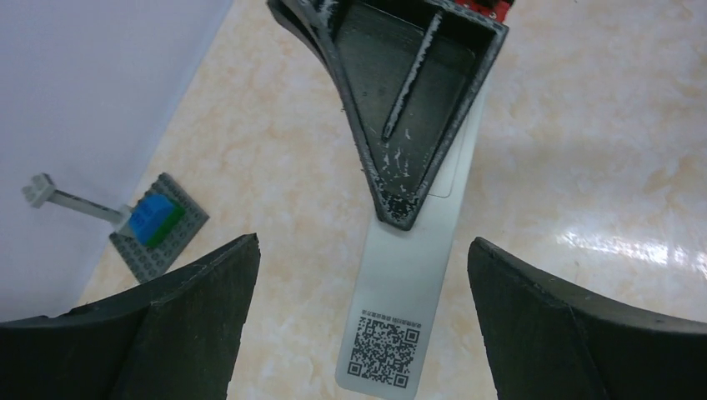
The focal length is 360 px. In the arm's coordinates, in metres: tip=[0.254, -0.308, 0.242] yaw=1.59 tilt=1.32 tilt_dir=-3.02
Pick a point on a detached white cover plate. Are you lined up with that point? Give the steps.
Detached white cover plate: pixel (406, 256)
Where the gripper would land if it went straight down: (359, 246)
Gap right in the picture ≈ 0.019 m
Gap up in the picture ≈ -0.004 m
Picture right, in the arm's axes = (cos(yaw), sin(yaw)) = (cos(1.59), sin(1.59)) = (-0.019, 1.000)
Picture up, in the arm's axes = (-sin(yaw), cos(yaw)) = (-1.000, -0.019)
Move = gap right * picture right + gap up * picture up = 0.019 * (-0.019, 1.000) + (-0.004) * (-1.000, -0.019) = (0.004, 0.019) m
New position = tip + move = (0.254, -0.308) + (0.004, 0.019) = (0.258, -0.289) m
Length of the move = sqrt(0.004^2 + 0.019^2) = 0.019 m
Lined up (within 0.02 m)? 0.019 < 0.02, so yes
